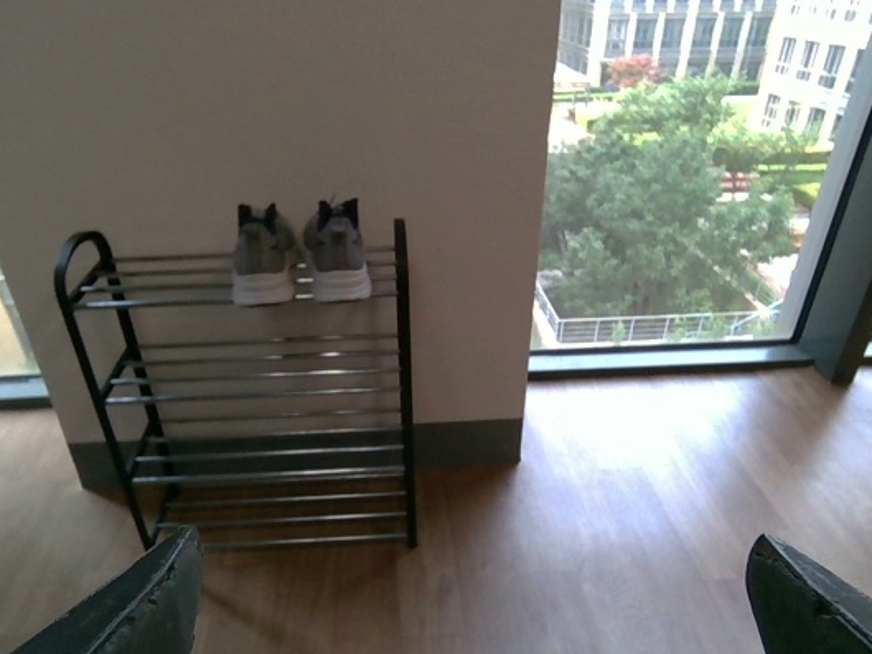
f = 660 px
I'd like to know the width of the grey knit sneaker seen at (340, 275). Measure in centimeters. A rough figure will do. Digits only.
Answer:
8
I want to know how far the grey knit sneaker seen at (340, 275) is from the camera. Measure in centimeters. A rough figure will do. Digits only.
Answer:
94
